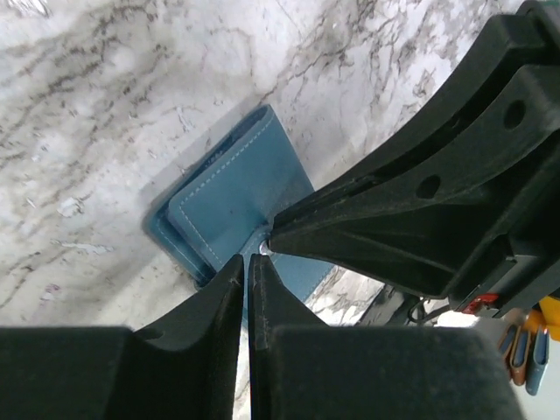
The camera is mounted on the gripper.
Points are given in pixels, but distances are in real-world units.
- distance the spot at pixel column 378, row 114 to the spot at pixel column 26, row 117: 0.210 m
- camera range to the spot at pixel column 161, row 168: 0.161 m
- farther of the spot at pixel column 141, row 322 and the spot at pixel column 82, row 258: the spot at pixel column 141, row 322
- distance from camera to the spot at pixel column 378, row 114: 0.263 m
